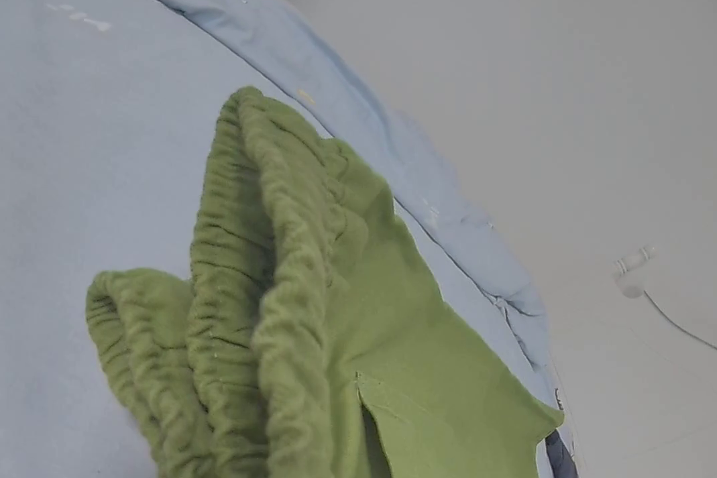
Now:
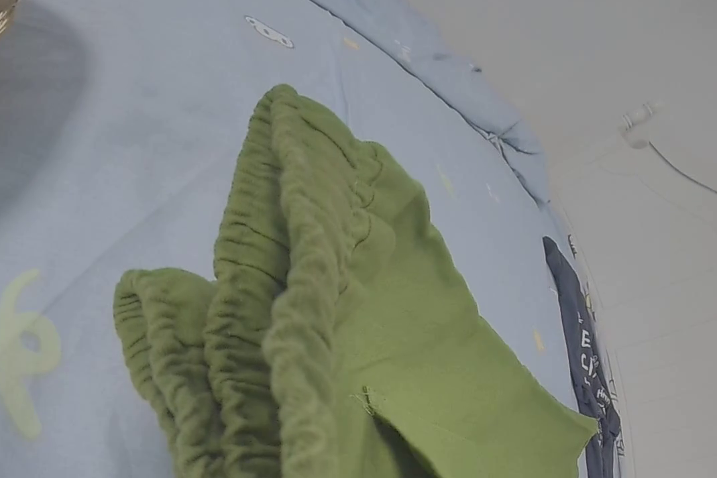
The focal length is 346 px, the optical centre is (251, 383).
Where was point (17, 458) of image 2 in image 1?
moved
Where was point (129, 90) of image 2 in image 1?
out of view
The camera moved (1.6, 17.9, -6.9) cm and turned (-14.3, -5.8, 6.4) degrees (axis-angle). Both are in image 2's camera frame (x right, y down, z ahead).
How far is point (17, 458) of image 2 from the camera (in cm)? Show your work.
In image 1: it moved, so can't triangulate
Depth by eye ~ 9.0 cm
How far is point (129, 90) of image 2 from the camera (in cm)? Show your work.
In image 1: out of view, so can't triangulate
Depth by eye ~ 13.9 cm
